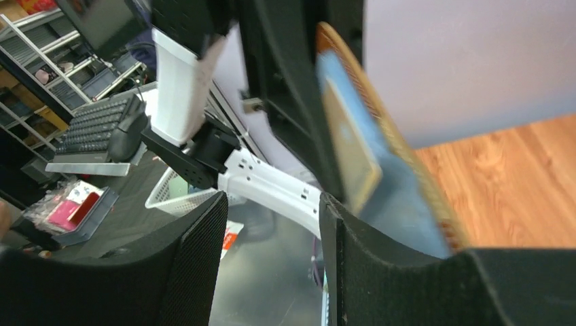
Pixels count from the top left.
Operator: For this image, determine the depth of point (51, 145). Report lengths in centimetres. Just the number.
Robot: 389.2
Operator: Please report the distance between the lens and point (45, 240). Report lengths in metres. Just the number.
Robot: 3.097
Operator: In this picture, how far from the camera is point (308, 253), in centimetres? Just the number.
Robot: 59.7
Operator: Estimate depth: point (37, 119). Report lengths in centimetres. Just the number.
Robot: 379.8
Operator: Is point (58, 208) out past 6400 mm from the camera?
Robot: No.
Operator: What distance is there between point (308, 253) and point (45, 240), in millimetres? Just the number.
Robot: 3672
